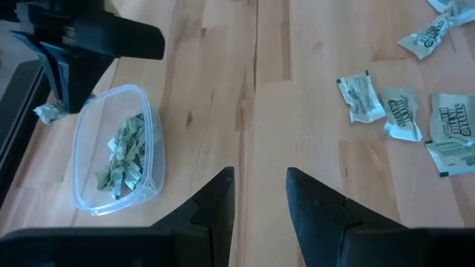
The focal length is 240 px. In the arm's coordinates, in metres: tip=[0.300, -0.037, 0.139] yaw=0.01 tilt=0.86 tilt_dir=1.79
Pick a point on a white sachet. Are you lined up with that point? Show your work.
White sachet: pixel (357, 89)
Spot straight below the gripper: (284, 221)
Gap right in the image ≈ 0.088 m
Gap up in the image ≈ 0.128 m
Image right, in the arm's axes = (cos(yaw), sin(yaw)) = (cos(0.01), sin(0.01)) = (1.000, 0.010)
Image up, in the arm's axes = (-sin(yaw), cos(yaw)) = (-0.010, 1.000)
Move = gap right × image right + gap up × image up = 0.088 × (1.000, 0.010) + 0.128 × (-0.010, 1.000) = (0.087, 0.129) m
New position = tip + move = (0.300, -0.037) + (0.087, 0.129) = (0.387, 0.092) m
Length of the move = √(0.087² + 0.129²) = 0.156 m
Lined up (within 0.02 m)? 0.156 ≥ 0.02, so no
